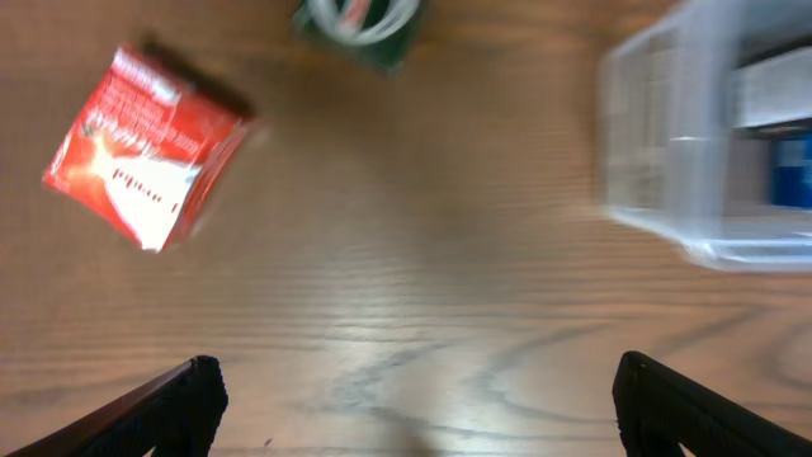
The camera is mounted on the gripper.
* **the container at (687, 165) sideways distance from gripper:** right: 12.5 cm
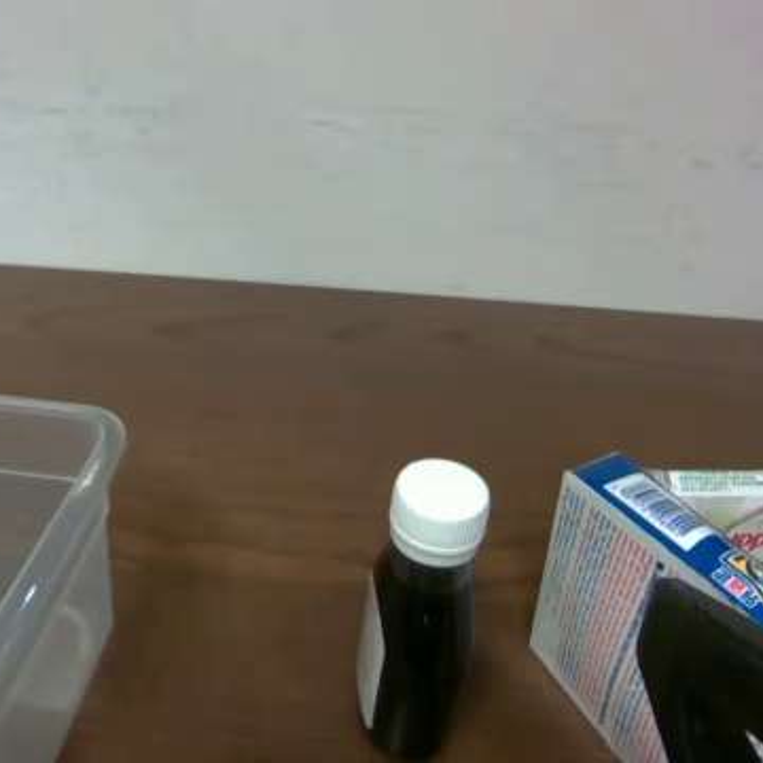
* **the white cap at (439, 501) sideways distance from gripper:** right: 4.1 cm
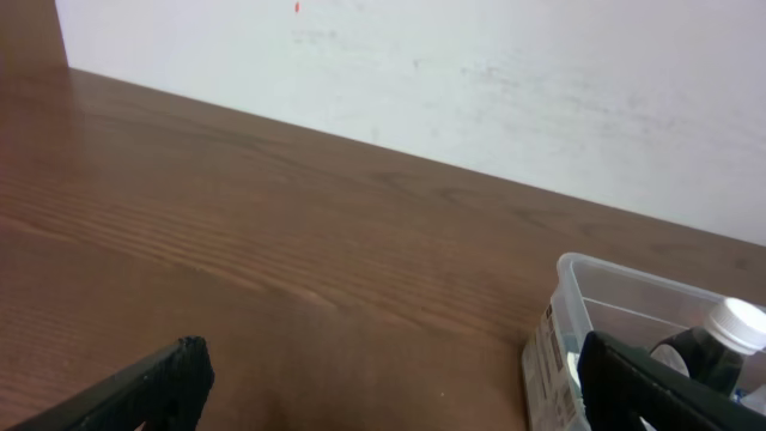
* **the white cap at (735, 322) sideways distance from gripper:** right: 21.4 cm
